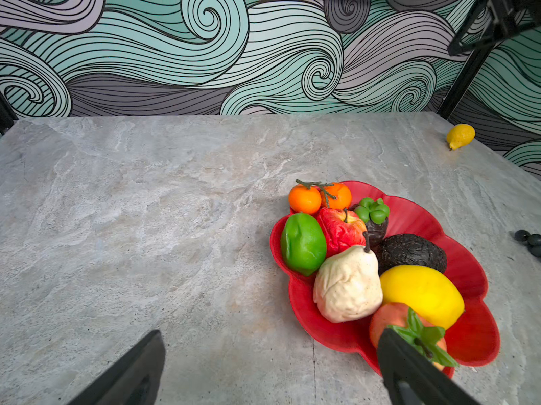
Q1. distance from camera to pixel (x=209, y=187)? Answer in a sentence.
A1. The camera is separated from pixel (x=209, y=187) by 399 mm.

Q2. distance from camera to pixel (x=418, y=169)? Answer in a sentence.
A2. The camera is separated from pixel (x=418, y=169) by 511 mm.

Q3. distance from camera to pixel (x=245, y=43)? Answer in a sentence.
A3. The camera is separated from pixel (x=245, y=43) by 537 mm.

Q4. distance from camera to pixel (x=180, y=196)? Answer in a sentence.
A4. The camera is separated from pixel (x=180, y=196) by 376 mm.

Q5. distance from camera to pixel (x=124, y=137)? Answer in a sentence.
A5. The camera is separated from pixel (x=124, y=137) by 474 mm.

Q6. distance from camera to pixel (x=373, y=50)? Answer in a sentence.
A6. The camera is separated from pixel (x=373, y=50) by 621 mm.

